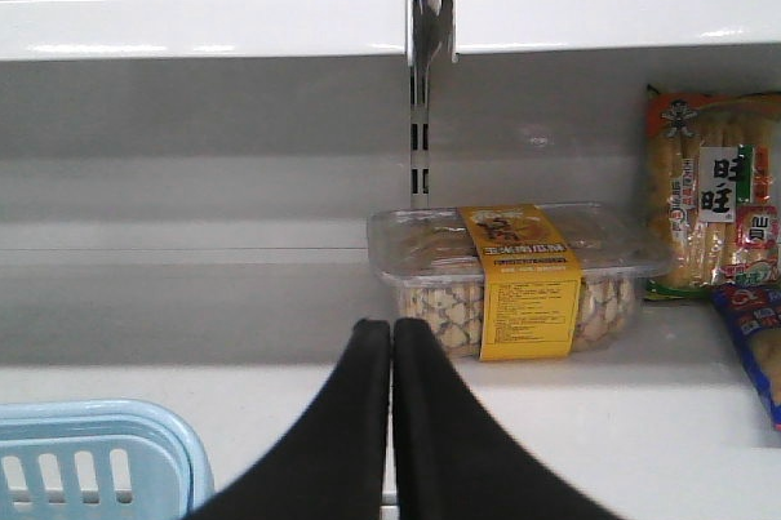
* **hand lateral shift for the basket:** 0.143 m left
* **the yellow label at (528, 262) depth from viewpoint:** 0.484 m
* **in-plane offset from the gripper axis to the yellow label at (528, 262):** 0.110 m right, then 0.140 m down
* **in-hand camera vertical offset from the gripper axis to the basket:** 0.175 m down
